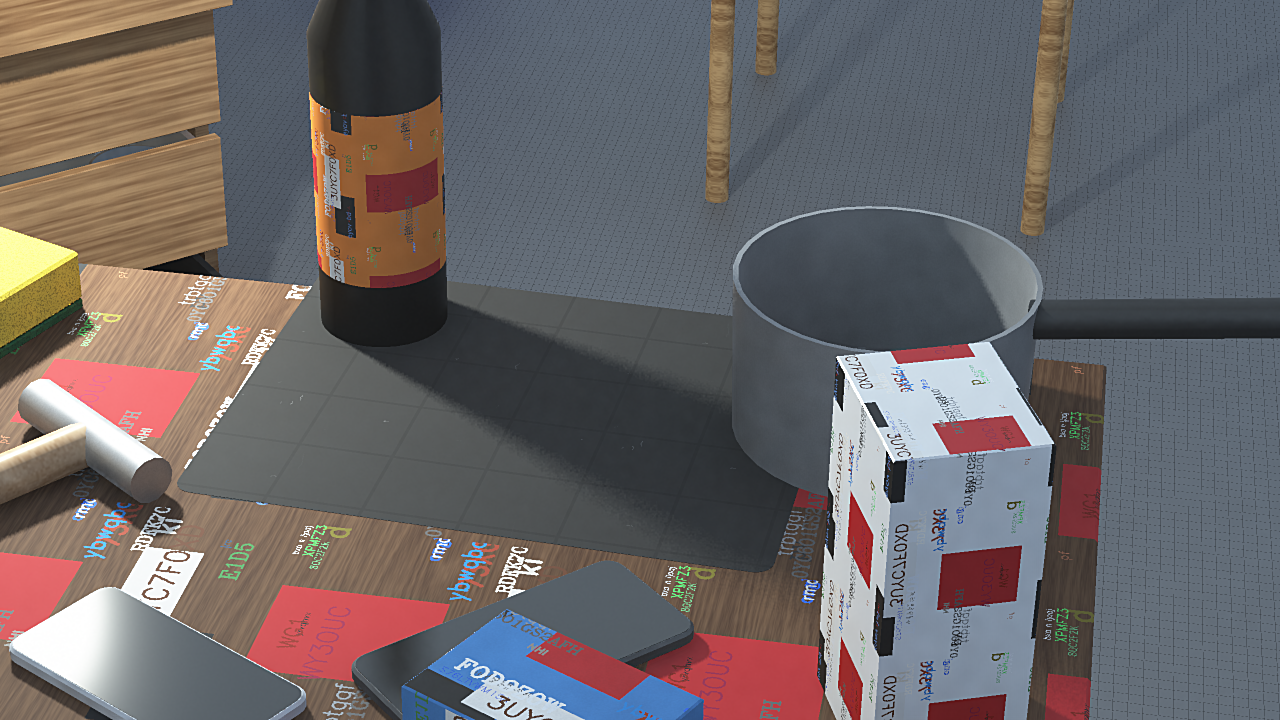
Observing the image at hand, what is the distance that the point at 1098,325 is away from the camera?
56.70 inches

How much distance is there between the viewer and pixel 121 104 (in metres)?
2.644

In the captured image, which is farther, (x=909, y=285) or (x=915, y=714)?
(x=909, y=285)

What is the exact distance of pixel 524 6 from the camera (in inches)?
147.76

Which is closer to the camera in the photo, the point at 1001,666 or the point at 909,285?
the point at 1001,666

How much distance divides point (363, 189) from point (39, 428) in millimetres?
226

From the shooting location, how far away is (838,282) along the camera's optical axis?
1.568m

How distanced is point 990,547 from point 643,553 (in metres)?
0.272

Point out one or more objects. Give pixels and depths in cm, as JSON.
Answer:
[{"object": "pot", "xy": [907, 305], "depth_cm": 157.4}, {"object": "hammer", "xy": [77, 448], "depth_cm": 145.4}]

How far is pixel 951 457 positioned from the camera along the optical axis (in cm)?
115.7

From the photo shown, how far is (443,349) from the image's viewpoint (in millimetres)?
1590

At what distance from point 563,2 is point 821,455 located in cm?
239.4

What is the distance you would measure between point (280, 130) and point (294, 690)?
2.173 metres

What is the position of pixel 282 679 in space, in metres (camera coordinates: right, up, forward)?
(-0.173, -0.154, 1.299)

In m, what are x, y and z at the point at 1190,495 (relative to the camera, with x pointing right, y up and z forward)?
(0.553, -0.136, 2.704)

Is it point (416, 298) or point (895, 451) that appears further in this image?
point (416, 298)

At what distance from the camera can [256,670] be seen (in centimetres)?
130.5

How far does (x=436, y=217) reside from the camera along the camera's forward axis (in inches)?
61.86
